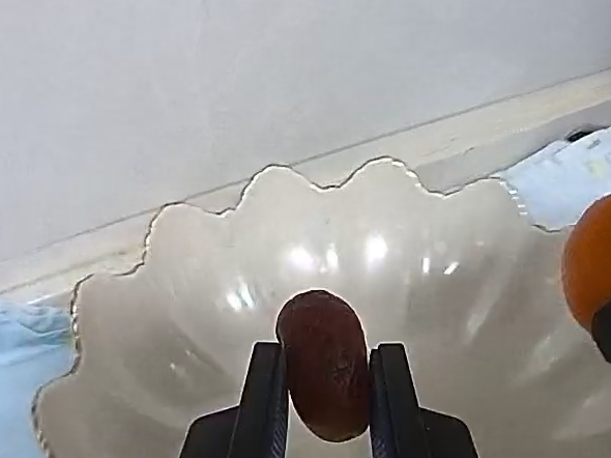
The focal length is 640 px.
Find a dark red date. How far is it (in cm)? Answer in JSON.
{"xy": [320, 335], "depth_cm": 12.1}
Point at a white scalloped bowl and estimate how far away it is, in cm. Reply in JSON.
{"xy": [440, 274], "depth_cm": 34.2}
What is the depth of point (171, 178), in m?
0.320
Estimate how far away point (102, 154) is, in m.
0.288
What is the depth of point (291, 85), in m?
0.329
